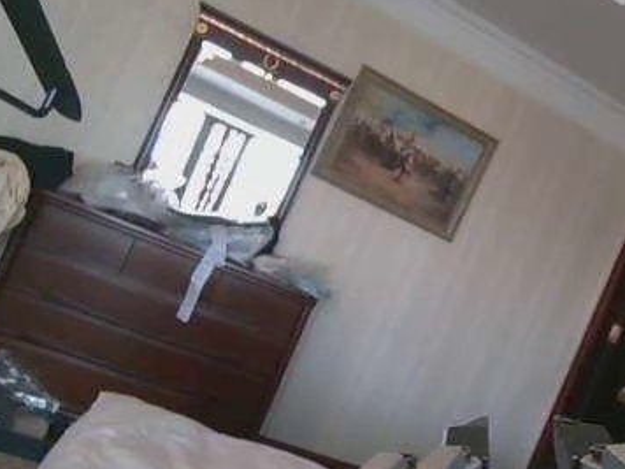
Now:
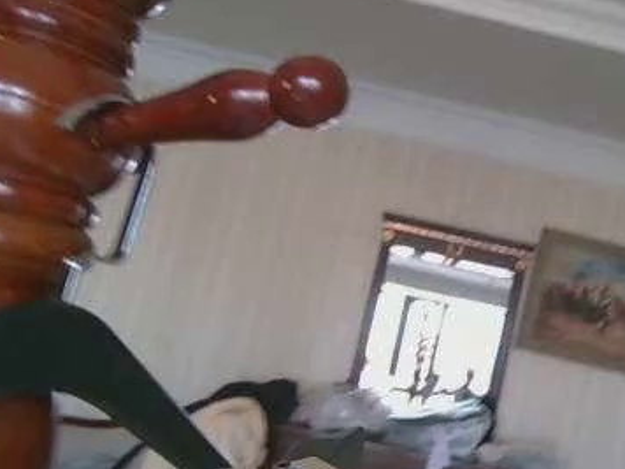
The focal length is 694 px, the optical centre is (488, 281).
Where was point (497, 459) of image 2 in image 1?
[273, 270]
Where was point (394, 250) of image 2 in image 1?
[205, 46]
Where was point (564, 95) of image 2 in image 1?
out of view
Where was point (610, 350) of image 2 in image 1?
[401, 198]
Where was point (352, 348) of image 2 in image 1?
[141, 135]
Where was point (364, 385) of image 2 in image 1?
[149, 177]
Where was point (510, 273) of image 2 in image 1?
[321, 101]
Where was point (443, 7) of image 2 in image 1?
out of view
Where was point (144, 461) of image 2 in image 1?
out of view
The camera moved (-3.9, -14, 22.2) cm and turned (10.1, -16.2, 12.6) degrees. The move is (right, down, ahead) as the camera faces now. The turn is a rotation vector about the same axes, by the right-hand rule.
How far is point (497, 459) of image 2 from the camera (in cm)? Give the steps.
Same point in image 1: (273, 270)
Lens distortion: small
Without the rotation = (273, 270) rotated by (-10.1, 16.2, -12.6) degrees = (489, 416)
Parallax in y = 416 − 459 = -43 px
Pixels from centre = 416 − 281 = 135 px
Depth = (focal length × move down − pixels from centre × move ahead) / parallax = (694 × (-14) − 135 × 22.2) / (-43) = (-9716 − 2997) / (-43) = -12713 / (-43) = 295.7 cm
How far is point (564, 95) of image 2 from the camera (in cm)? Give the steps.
Same point in image 1: out of view, so can't triangulate
Estimated depth ≈ 308.8 cm
